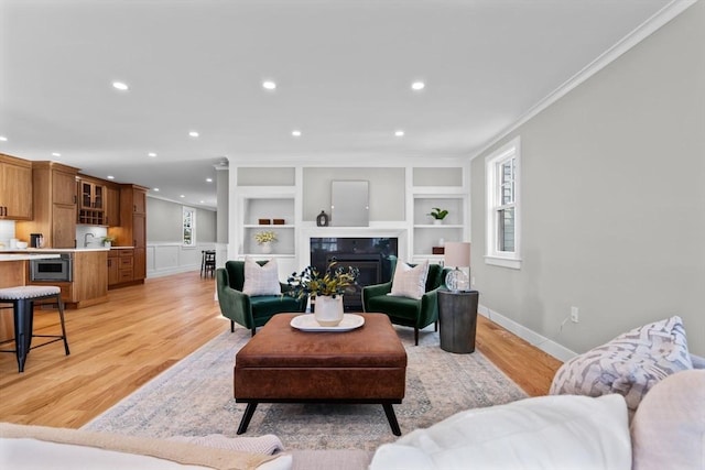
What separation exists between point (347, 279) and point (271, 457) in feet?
6.53

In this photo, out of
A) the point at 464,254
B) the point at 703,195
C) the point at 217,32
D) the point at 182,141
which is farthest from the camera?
the point at 182,141

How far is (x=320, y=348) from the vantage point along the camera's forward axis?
206 cm

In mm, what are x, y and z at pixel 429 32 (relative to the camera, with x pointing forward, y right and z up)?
(2242, 507, 1342)

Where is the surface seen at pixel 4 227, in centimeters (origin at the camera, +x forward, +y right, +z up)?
(584, -599, 13)

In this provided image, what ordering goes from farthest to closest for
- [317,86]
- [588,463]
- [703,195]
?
[317,86] > [703,195] > [588,463]

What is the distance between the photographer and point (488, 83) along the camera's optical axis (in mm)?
2977

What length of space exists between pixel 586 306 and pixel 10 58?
16.0 feet

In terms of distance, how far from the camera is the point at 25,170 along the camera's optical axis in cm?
584

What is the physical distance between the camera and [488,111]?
3656mm

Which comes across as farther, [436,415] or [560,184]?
[560,184]

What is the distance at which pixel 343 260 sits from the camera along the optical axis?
548 centimetres

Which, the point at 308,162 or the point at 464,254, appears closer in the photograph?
the point at 464,254

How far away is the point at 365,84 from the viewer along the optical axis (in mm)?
2986

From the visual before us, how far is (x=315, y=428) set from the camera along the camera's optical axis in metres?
2.00

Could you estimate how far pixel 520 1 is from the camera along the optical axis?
6.42ft

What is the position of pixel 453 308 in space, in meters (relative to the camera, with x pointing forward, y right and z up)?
(3.27, 0.97, -0.71)

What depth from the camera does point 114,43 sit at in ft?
7.74

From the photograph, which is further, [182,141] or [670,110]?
[182,141]

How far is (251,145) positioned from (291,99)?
6.07ft

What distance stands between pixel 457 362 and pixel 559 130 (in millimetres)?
2348

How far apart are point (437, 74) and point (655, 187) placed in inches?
68.1

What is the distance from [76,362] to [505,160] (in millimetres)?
5242
